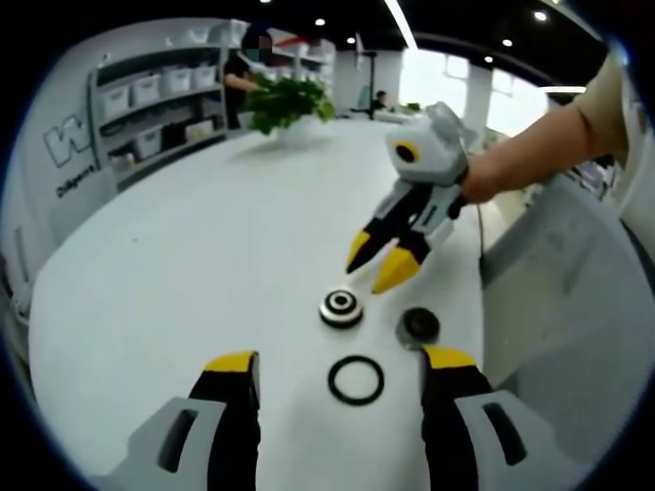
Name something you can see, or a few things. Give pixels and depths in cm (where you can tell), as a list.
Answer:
- silver-centred wheel [340, 308]: 19.6 cm
- ring [357, 380]

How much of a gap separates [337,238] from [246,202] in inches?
8.57

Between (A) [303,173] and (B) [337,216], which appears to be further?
(A) [303,173]

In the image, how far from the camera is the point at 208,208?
38.8cm

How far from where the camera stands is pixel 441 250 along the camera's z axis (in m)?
0.29

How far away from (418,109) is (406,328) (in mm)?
4367

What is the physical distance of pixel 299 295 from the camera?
231 millimetres

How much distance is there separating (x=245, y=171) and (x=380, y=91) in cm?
419.1

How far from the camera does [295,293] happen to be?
0.23 m

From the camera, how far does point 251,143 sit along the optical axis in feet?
2.88

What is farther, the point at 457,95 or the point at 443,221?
the point at 457,95

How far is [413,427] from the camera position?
0.405 feet

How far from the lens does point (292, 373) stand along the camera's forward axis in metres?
0.16

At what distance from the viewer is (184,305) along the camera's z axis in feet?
0.69

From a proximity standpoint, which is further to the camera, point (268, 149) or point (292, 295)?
point (268, 149)

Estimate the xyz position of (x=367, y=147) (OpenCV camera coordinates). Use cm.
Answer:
(12.3, -38.9, 74.7)

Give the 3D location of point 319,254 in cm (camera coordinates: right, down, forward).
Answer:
(-2.0, 0.4, 28.4)

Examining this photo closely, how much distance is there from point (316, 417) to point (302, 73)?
3885 mm
